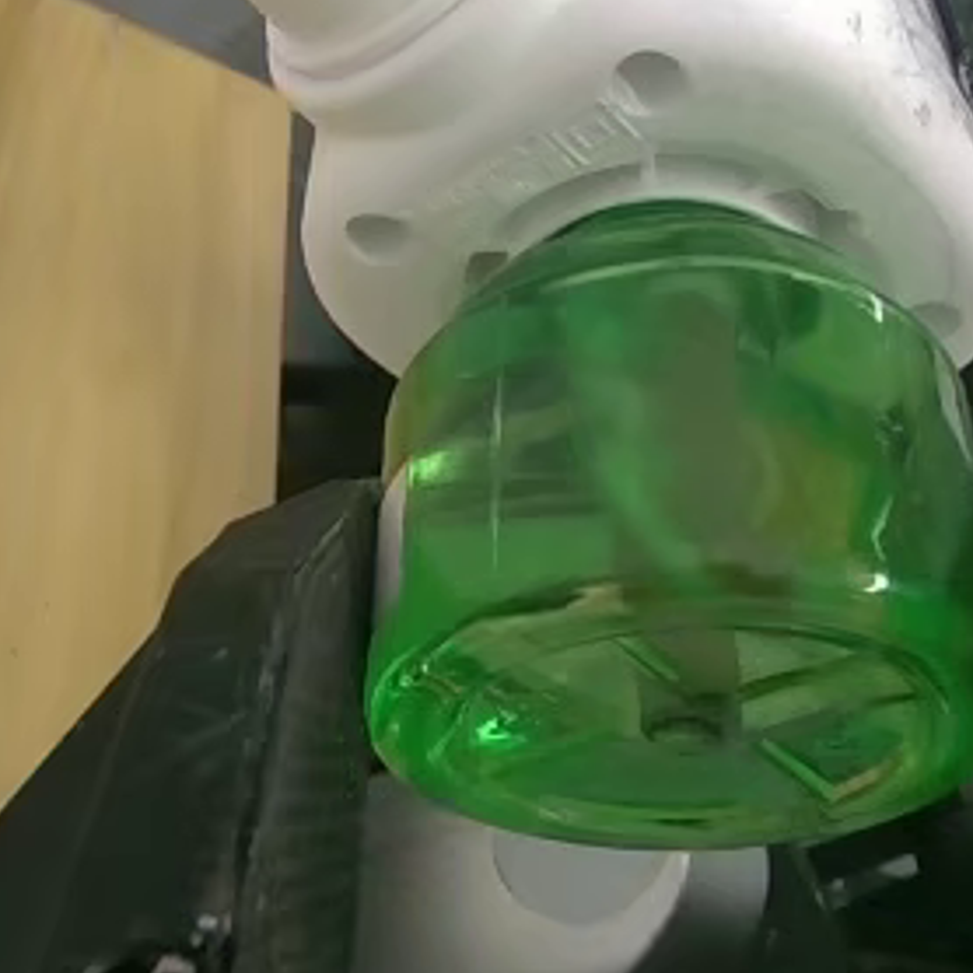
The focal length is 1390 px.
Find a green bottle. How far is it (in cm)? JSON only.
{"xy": [694, 614], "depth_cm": 8.1}
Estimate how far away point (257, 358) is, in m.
0.47
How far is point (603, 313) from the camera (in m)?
0.09
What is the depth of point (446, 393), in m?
0.10
